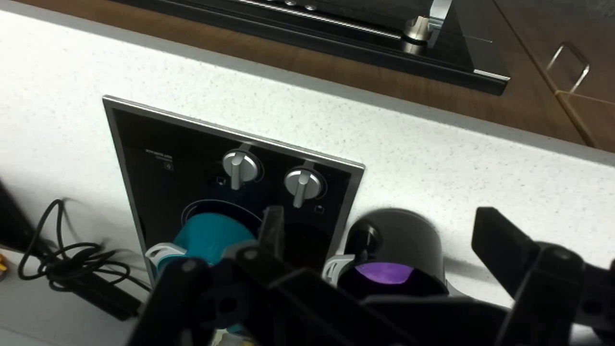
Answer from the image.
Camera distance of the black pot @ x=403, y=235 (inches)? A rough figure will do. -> 14 inches or so.
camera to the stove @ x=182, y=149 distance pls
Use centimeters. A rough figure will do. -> Its depth is about 42 centimeters.
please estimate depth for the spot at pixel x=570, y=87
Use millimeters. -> 485 millimeters.
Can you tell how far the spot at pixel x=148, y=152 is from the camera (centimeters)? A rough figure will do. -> 44 centimeters, roughly.
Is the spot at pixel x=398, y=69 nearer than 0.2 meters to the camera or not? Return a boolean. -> False
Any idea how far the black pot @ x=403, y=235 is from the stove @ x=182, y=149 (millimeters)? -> 271 millimeters or so.
